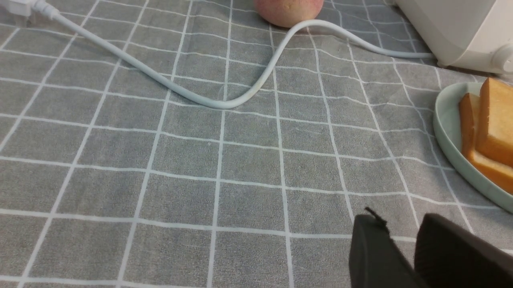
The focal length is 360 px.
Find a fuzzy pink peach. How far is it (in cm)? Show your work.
Pixel: (283, 12)
Edges: (259, 13), (318, 13)
Span in pixels = 318 - 259 = 59 px
Actual span ≈ 6.6 cm
Depth = focal length * actual span / span in pixels = 360 * 6.6 / 59 = 40.3 cm
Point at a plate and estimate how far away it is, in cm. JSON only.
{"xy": [446, 119], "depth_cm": 34.2}
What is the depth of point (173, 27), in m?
0.35
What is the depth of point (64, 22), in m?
0.30
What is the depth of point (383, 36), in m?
0.46
